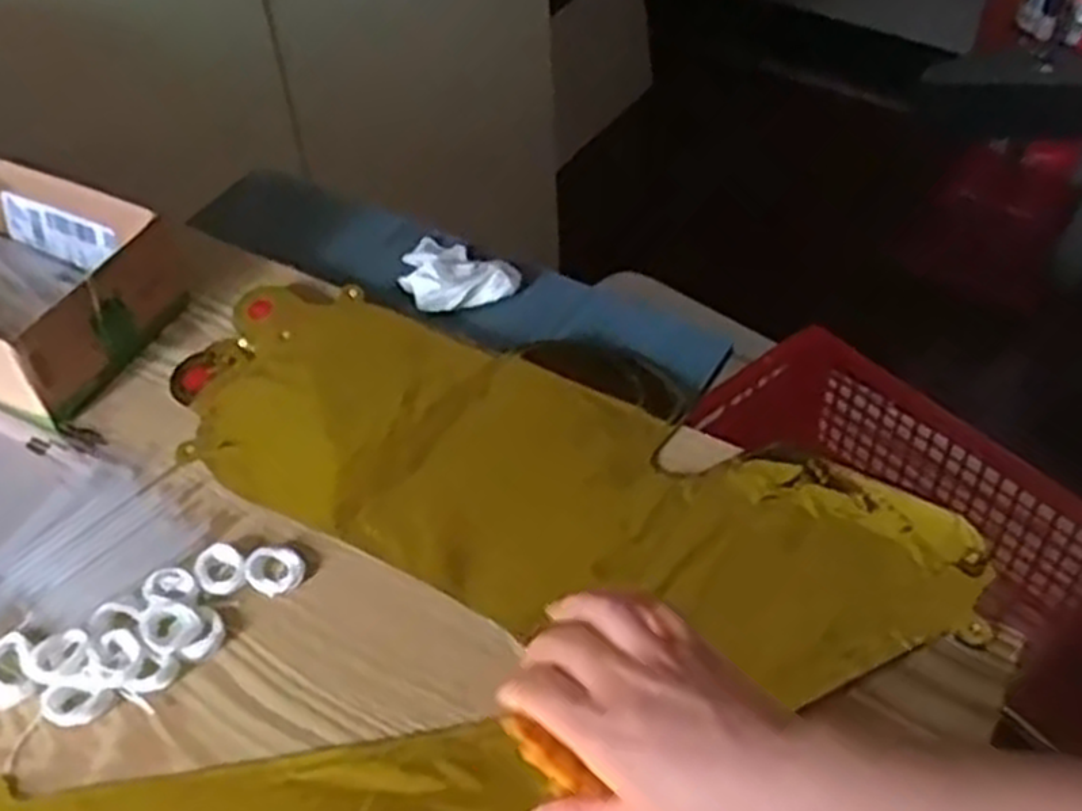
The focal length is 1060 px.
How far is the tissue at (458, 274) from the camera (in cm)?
69.8
